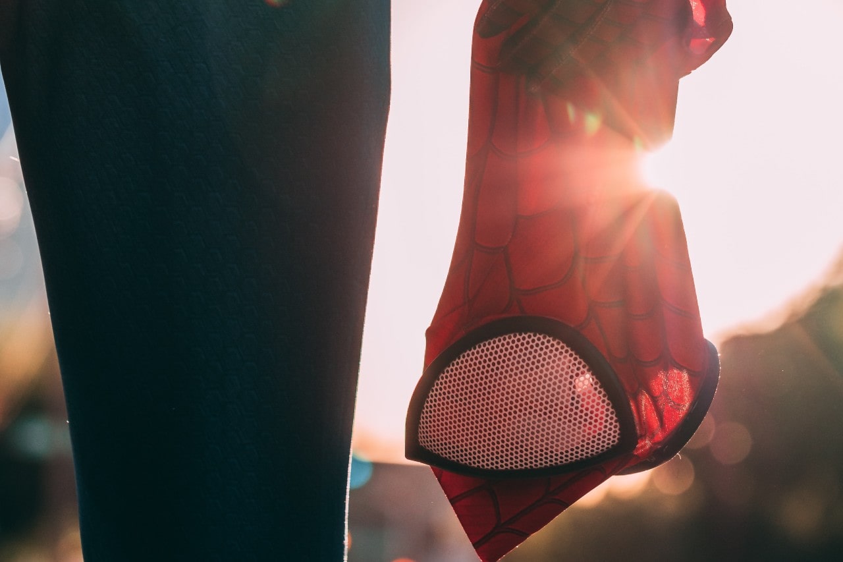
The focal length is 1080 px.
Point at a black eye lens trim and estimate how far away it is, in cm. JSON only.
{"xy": [523, 327], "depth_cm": 48.4}
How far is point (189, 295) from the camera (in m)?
0.39
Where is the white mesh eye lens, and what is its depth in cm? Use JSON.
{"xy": [517, 406], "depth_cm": 47.4}
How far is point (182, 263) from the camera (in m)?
0.39
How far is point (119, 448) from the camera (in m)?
0.39
